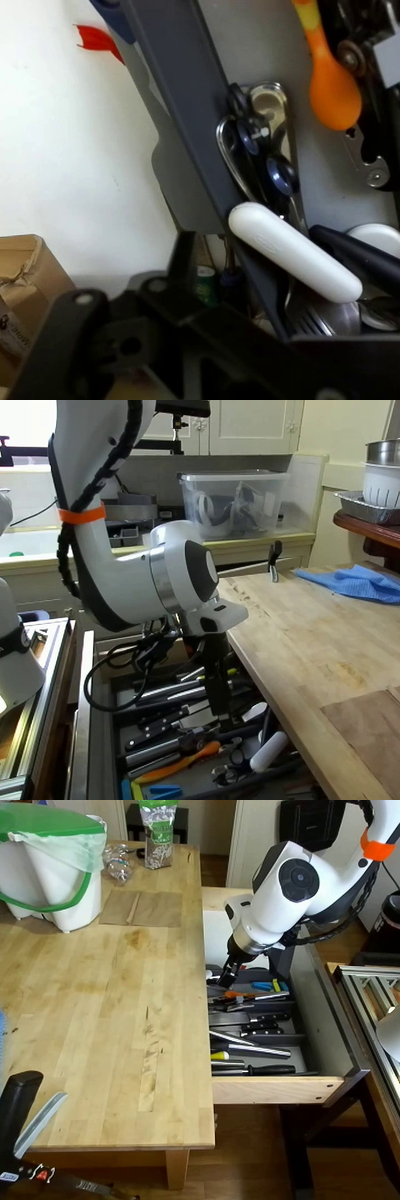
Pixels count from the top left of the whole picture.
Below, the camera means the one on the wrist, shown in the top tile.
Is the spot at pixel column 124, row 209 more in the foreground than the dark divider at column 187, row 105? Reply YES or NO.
NO
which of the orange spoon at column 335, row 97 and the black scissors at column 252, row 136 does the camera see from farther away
the black scissors
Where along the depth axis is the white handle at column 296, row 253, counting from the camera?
about 25.7 cm
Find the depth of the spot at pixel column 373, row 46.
about 17.1 cm
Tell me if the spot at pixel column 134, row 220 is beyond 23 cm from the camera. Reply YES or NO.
YES
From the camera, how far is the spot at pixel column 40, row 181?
about 38.3 cm
